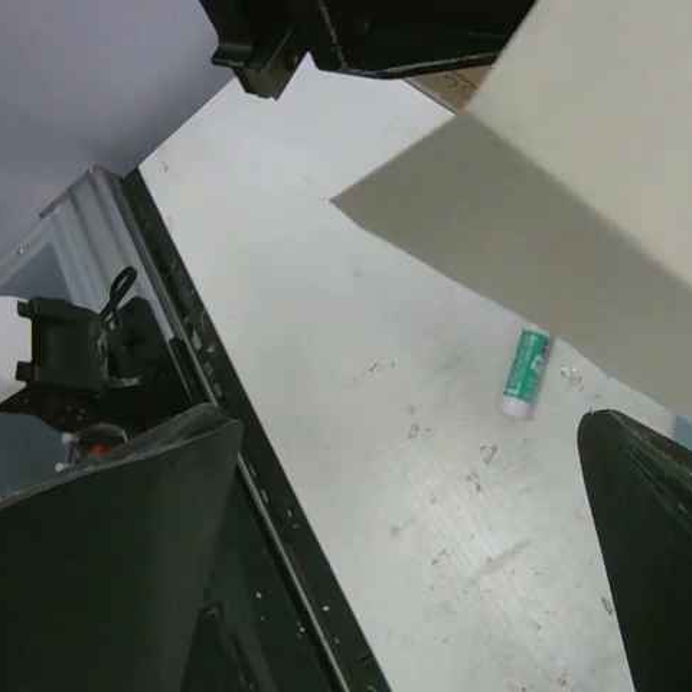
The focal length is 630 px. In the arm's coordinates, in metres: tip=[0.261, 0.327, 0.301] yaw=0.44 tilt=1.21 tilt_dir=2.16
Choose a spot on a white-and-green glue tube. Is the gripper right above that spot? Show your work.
White-and-green glue tube: at (522, 388)
Going straight down, the gripper lands at: (583, 500)
Offset right in the image ≈ -0.033 m
Offset up in the image ≈ 0.074 m
Image right, in the arm's axes = (cos(yaw), sin(yaw)) = (cos(0.44), sin(0.44)) = (0.905, 0.426)
Image up, in the arm's axes = (-sin(yaw), cos(yaw)) = (-0.426, 0.905)
Move = offset right × image right + offset up × image up = -0.033 × (0.905, 0.426) + 0.074 × (-0.426, 0.905) = (-0.061, 0.053) m
Goal = tip + move = (0.261, 0.327) + (-0.061, 0.053) = (0.200, 0.380) m
Length of the move = √((-0.061)² + 0.053²) = 0.081 m
Lined up (within 0.02 m)? 0.081 ≥ 0.02, so no
